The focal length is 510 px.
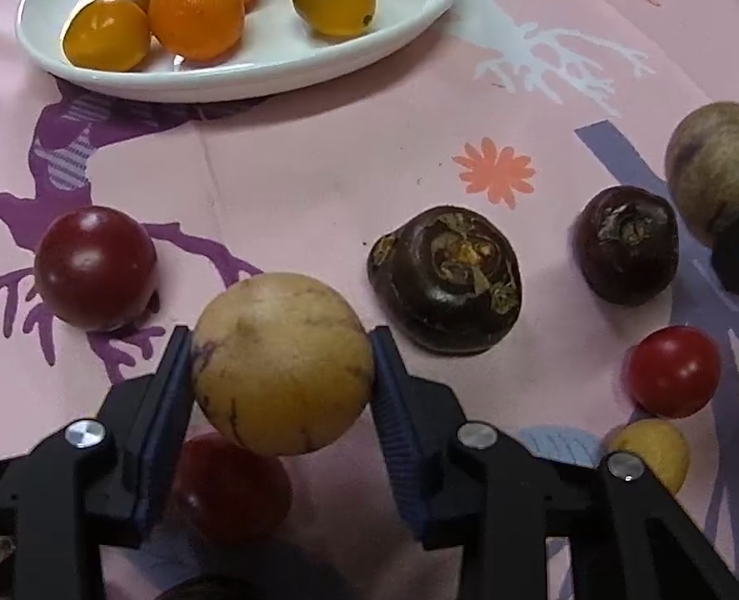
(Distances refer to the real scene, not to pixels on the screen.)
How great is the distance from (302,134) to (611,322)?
5.53 inches

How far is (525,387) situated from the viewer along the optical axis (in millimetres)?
157

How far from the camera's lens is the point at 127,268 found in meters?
0.138

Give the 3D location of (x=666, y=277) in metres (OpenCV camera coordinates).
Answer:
(0.108, -0.003, 0.163)

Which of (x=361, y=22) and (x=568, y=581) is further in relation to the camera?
(x=361, y=22)

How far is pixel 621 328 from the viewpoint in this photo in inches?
6.60

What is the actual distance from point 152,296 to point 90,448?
9.9 cm

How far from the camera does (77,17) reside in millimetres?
177

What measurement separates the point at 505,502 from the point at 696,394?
4.12 inches

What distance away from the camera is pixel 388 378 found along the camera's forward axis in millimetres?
106

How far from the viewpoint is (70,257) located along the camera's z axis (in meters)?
0.131

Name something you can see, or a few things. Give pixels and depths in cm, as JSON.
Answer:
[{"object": "tan fruit", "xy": [282, 375], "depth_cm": 10.0}]

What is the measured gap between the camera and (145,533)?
2.78 inches

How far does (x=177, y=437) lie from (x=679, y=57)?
0.310 meters

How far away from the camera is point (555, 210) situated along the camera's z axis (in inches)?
7.41

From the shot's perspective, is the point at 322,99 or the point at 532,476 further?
the point at 322,99

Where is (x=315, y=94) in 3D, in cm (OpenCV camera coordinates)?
(-2.2, -8.9, 21.0)

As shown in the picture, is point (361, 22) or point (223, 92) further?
point (361, 22)
